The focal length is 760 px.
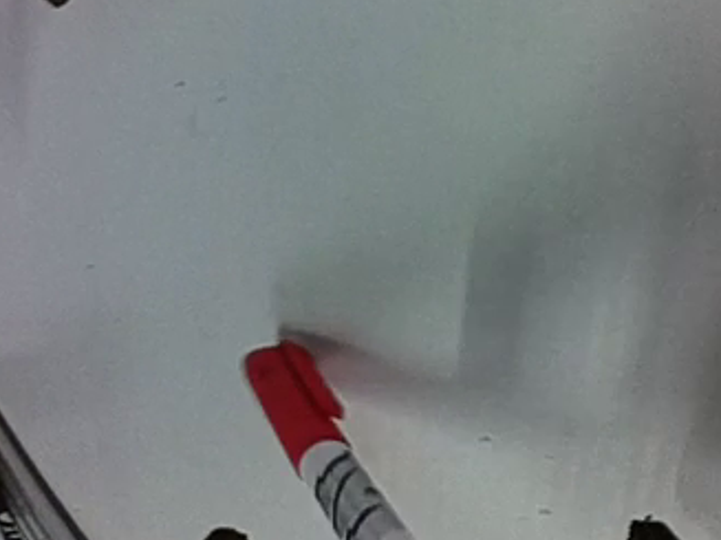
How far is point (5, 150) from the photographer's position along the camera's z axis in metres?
0.320

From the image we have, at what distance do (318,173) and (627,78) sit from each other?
70 mm

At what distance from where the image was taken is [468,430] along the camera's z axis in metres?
0.134

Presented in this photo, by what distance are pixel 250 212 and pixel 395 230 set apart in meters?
0.047

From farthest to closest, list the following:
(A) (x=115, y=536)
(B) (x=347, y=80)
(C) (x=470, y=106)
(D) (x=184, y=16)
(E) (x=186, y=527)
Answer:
(A) (x=115, y=536) → (E) (x=186, y=527) → (D) (x=184, y=16) → (B) (x=347, y=80) → (C) (x=470, y=106)

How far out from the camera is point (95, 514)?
35.1 centimetres

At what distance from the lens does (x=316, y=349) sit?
0.163 m

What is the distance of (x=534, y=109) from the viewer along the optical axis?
105mm

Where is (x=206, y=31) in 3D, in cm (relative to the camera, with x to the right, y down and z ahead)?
(-3.6, -5.4, 16.6)

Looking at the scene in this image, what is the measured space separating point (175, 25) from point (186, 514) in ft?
0.533

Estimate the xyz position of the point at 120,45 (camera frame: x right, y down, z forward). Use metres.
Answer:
(-0.070, -0.062, 0.203)

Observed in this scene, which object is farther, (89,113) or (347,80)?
(89,113)

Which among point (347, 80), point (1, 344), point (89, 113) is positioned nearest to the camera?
point (347, 80)

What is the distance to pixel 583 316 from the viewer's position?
10.9cm

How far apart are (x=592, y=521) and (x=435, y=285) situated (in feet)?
0.158

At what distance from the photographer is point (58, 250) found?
0.934 feet

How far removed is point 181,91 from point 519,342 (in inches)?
4.24

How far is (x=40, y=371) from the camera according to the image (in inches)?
13.98

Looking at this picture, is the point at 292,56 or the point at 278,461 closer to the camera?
the point at 292,56

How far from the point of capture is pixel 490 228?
0.386 feet

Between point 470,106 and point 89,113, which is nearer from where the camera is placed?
point 470,106

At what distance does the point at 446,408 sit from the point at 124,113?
0.131m

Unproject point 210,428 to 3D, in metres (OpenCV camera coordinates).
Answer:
(-0.044, 0.046, 0.215)
